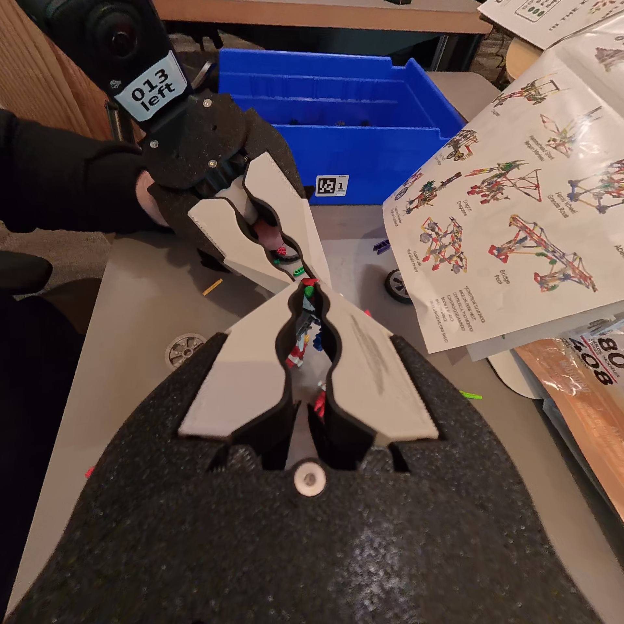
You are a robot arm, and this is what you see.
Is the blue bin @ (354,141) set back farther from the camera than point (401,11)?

No

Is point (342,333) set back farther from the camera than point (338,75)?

No

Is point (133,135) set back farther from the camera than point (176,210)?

Yes

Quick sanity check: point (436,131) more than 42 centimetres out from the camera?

No

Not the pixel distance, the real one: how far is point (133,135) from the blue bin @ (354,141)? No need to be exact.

36 centimetres

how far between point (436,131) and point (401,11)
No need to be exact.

52 centimetres

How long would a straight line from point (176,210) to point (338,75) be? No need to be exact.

39 centimetres

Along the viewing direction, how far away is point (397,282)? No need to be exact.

29 centimetres

